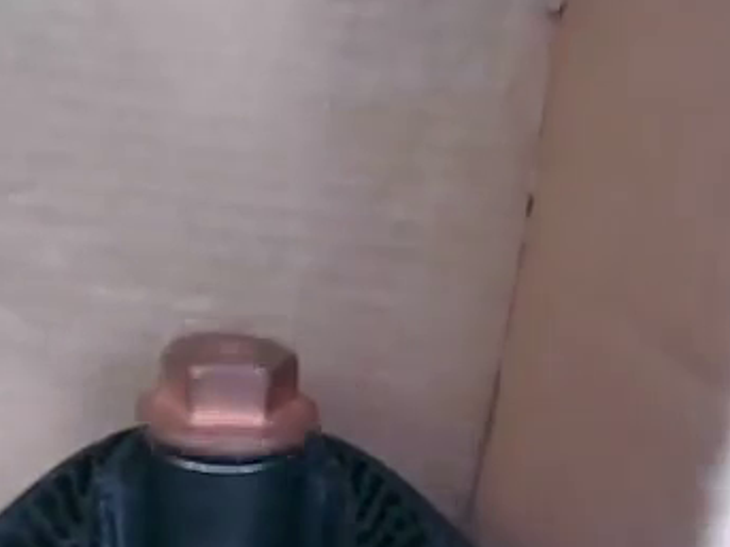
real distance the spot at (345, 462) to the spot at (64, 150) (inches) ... 2.3
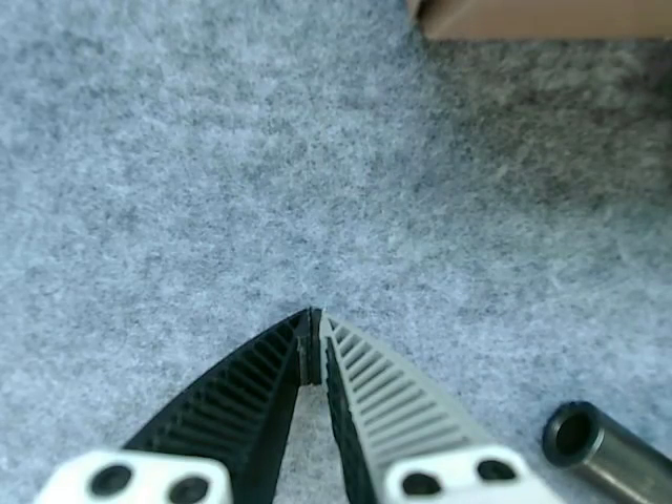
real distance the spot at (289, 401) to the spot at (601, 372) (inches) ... 2.9
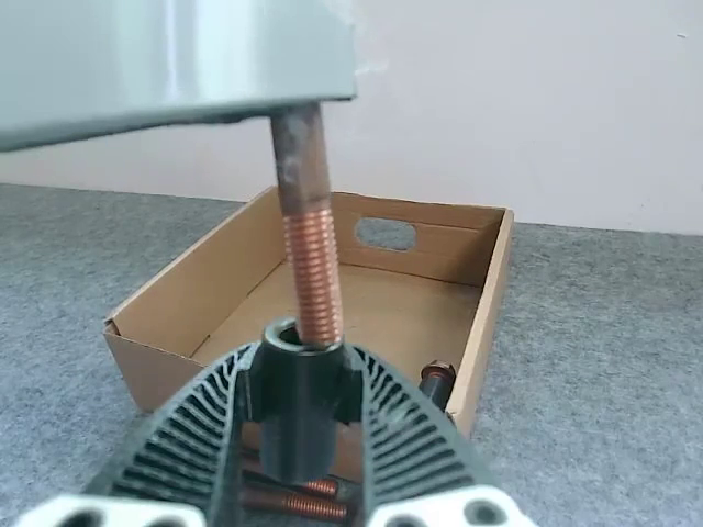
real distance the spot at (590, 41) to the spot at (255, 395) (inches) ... 14.3
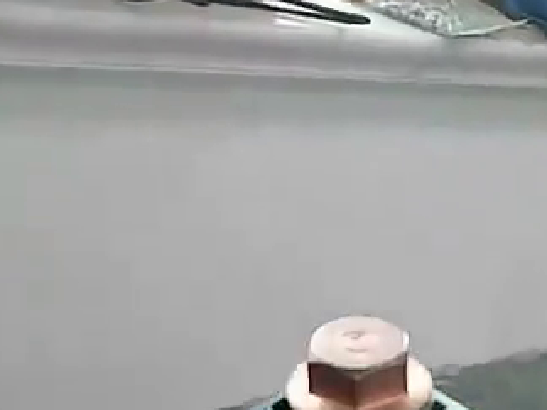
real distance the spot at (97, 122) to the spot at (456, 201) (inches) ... 9.8
